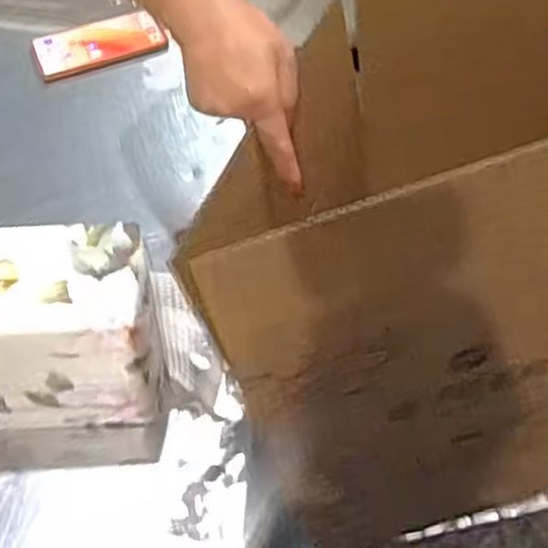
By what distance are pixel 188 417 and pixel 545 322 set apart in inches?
11.54

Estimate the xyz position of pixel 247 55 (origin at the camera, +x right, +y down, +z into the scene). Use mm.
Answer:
(-18, -147, 478)

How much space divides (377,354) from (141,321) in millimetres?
184

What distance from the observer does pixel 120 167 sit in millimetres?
795

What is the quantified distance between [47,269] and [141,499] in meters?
0.195

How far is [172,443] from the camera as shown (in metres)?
0.632

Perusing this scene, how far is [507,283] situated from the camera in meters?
0.566

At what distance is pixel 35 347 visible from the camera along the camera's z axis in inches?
20.40

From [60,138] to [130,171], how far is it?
0.319ft

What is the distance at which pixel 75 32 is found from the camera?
0.864 metres

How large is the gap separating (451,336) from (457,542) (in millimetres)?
421

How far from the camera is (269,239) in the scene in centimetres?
44.9

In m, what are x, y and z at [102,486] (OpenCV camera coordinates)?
(-0.135, 0.156, 0.605)

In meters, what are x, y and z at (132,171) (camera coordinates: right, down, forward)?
(-0.156, -0.113, 0.792)

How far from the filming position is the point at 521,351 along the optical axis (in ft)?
2.082

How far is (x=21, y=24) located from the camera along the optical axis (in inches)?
34.37

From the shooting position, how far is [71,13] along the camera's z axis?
0.882 m
